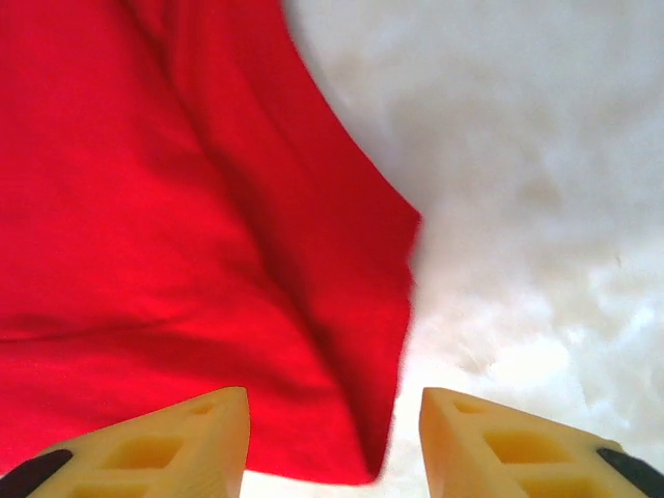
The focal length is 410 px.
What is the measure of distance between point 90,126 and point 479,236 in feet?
0.492

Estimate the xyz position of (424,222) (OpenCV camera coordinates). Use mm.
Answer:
(33, -11, 144)

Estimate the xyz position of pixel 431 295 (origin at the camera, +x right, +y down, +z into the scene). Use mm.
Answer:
(35, 15, 146)

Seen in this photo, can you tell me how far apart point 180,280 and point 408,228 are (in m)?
0.089

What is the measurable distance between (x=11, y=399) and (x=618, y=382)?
0.778 feet

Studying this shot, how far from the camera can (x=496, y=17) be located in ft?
0.430

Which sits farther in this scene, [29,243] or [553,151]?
[29,243]

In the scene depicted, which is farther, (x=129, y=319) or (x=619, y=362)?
(x=129, y=319)

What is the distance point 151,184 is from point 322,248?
70mm

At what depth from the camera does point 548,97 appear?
13.2 centimetres

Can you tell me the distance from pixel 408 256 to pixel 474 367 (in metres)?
0.047

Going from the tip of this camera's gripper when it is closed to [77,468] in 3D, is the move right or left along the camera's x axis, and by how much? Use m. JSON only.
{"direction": "left", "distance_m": 0.038}

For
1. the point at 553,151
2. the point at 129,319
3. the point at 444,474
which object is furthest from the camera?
the point at 129,319

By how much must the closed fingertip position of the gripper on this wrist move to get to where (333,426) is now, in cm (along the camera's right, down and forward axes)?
(0.0, 3.0, 6.1)

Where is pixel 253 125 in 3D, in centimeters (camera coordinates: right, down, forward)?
(-2.8, -4.6, 14.7)

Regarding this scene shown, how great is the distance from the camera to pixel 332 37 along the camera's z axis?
0.140 meters

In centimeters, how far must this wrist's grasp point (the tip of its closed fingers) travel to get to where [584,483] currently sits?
5.0

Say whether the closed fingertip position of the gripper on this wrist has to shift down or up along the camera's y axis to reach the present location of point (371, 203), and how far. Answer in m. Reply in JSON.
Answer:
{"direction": "up", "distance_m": 0.053}

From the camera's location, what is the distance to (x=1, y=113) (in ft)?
0.513

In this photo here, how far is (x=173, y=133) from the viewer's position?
15.1 cm

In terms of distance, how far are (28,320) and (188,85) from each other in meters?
0.118

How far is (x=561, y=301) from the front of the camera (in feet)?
0.457

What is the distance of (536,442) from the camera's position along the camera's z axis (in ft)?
0.230

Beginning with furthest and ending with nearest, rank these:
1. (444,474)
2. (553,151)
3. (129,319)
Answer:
(129,319) → (553,151) → (444,474)

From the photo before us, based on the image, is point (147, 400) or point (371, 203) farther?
point (147, 400)

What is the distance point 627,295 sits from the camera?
0.136m

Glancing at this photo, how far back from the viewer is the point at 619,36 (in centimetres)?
12.6
